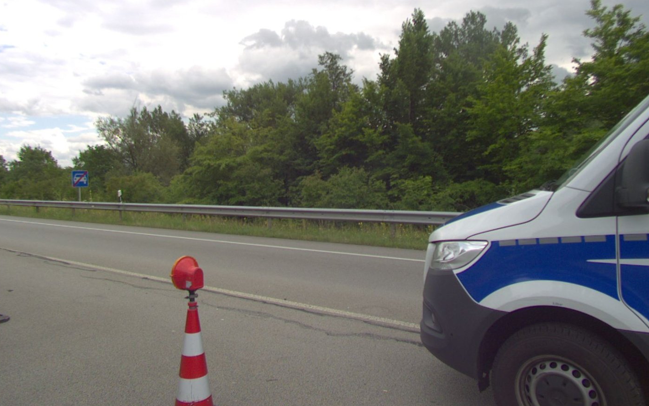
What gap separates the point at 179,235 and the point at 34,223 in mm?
9517

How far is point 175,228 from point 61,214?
869 centimetres

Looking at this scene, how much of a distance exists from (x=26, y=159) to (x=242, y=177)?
170ft

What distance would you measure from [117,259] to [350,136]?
440 inches

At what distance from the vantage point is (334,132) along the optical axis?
19768 mm

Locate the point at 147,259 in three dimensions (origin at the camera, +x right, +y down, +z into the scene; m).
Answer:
(-3.62, 1.13, 9.29)

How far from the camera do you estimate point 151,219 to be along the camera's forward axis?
1753cm

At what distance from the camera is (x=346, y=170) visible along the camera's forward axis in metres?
17.1

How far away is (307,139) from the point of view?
2095 centimetres

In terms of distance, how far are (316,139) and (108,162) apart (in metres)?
39.7

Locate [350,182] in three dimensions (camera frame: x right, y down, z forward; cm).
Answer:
(90, -68, 1610)

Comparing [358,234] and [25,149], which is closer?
[358,234]

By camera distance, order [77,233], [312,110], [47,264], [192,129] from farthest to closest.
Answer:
[192,129]
[312,110]
[77,233]
[47,264]

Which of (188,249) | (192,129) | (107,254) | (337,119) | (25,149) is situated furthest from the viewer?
(192,129)

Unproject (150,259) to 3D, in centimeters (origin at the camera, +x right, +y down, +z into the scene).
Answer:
(-356, 113, 929)

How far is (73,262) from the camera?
8923 millimetres

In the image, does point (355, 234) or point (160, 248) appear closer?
point (160, 248)

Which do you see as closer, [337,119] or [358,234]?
[358,234]

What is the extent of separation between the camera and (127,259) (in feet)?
30.7

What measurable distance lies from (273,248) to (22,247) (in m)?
6.47

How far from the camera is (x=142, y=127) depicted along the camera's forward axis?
5082cm

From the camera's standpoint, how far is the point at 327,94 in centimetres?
2135

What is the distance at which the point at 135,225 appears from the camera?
53.8 feet
